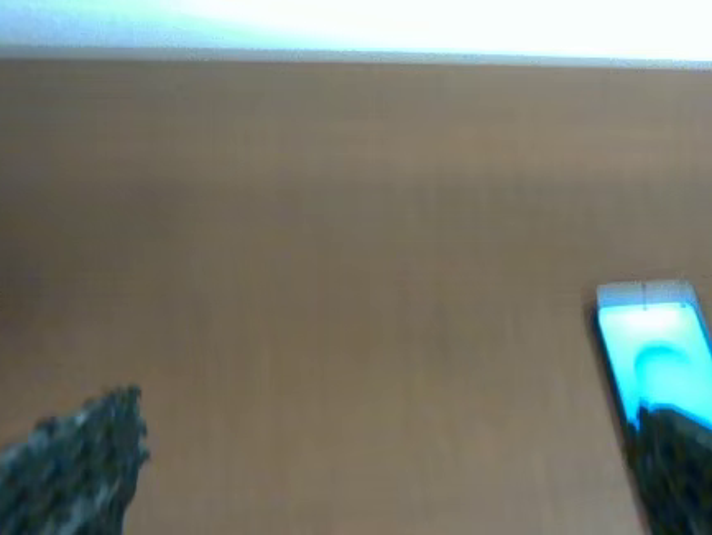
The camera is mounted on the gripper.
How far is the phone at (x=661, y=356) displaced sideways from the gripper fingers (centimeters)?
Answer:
right by 17.7 centimeters
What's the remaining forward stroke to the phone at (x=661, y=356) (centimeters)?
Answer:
21.4 centimeters
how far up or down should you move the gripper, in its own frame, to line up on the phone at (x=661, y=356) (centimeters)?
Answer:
down by 15.3 centimeters
